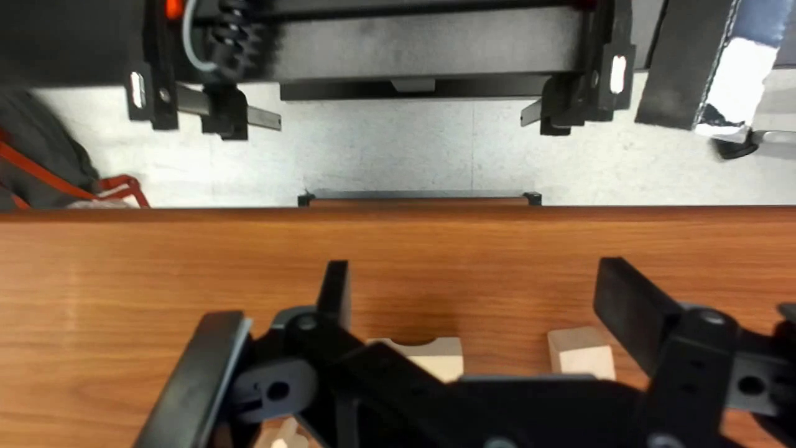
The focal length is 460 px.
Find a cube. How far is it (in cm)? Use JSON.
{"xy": [583, 358], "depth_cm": 26.7}
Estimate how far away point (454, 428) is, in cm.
7.2
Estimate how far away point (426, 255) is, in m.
0.29
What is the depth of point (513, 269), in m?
0.29
